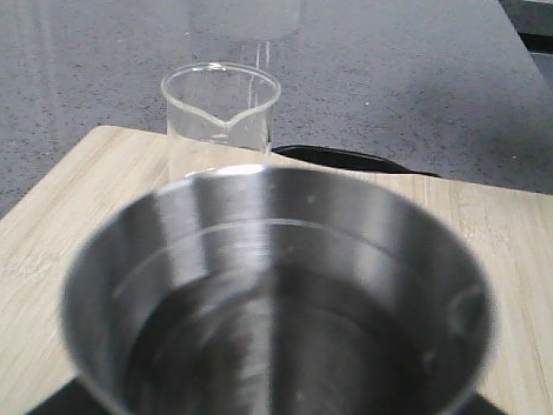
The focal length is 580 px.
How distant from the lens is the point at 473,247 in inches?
10.30

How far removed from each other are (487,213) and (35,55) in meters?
0.351

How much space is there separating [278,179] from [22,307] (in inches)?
5.30

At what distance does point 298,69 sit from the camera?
46.1cm

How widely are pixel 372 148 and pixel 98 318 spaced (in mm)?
292

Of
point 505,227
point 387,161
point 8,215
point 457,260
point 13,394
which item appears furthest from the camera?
point 387,161

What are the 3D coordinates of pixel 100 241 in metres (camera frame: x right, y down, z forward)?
(-0.030, 0.006, 0.100)

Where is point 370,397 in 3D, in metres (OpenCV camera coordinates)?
(0.018, 0.036, 0.116)

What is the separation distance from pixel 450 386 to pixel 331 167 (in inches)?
9.81

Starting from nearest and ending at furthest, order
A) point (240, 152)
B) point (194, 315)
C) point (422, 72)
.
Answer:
point (194, 315) → point (240, 152) → point (422, 72)

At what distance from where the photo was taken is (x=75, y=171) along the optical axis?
286mm

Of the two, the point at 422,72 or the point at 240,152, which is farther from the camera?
the point at 422,72

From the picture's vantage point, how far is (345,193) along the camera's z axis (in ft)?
0.405

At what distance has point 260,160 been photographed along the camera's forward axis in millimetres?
238

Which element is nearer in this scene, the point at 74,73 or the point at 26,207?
the point at 26,207

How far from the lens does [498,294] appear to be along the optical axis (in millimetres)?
238

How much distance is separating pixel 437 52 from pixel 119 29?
286 millimetres

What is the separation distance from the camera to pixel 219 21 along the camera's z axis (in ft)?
1.782

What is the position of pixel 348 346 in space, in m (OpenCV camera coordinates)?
(0.015, 0.029, 0.124)

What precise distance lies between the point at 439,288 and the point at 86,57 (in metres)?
0.411

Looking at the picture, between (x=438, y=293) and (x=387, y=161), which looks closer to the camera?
(x=438, y=293)

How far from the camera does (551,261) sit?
0.845ft

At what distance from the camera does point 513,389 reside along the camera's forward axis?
0.201 m
